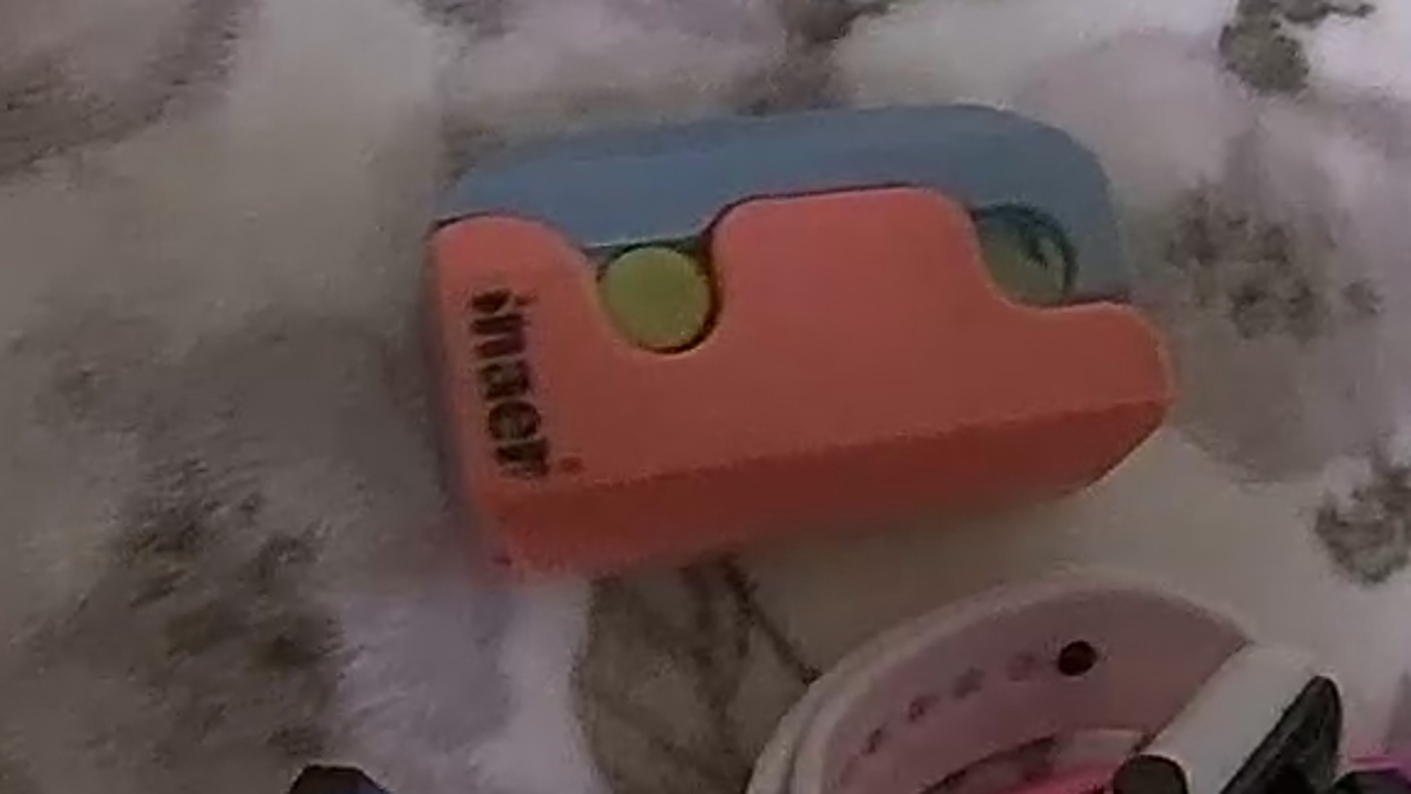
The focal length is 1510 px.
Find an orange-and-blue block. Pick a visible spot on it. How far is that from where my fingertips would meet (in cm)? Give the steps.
Where the fingertips would meet: at (838, 792), depth: about 13.1 cm
Orange-and-blue block: at (795, 340), depth: about 13.8 cm
Ahead = object depth - fingertip depth = 13.8 - 13.1 = 0.7 cm
Right of the fingertips: about -0.4 cm
Down from the fingertips: about -4.0 cm
Straight-line distance = sqrt(ahead^2 + right^2 + down^2) = sqrt(0.7^2 + (-0.4)^2 + (-4.0)^2) = 4.1 cm
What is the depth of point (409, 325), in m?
0.15
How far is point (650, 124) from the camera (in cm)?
16.1
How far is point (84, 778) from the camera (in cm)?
12.7
